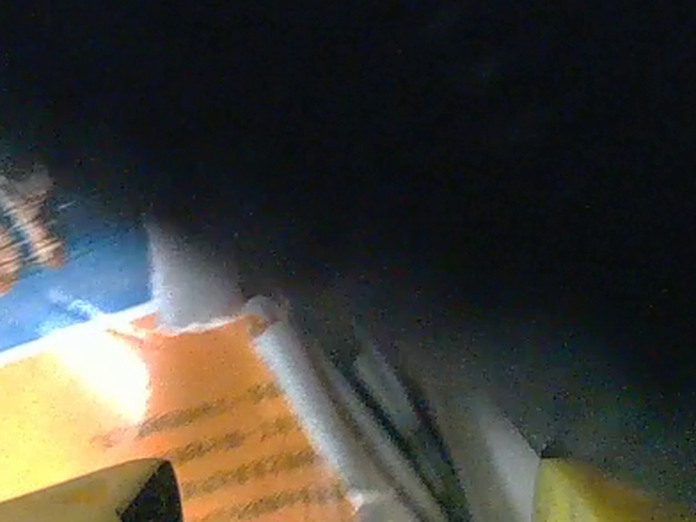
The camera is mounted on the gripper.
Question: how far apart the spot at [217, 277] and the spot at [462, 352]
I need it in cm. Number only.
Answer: 3.8

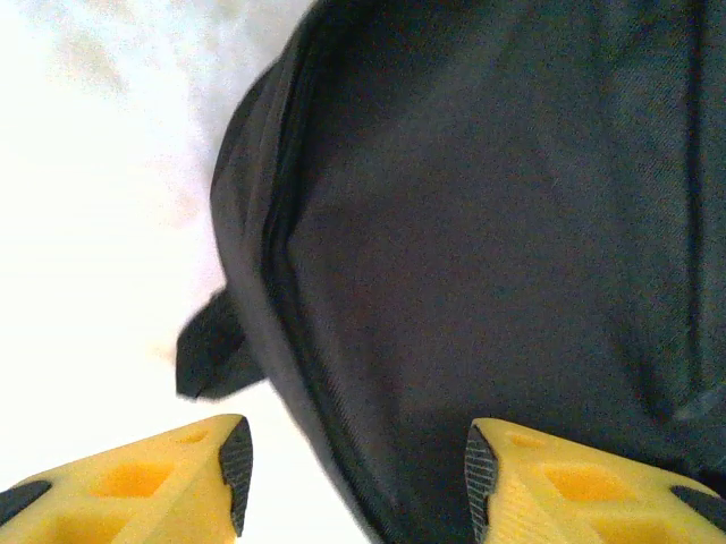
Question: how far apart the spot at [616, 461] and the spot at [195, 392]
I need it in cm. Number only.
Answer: 18.0

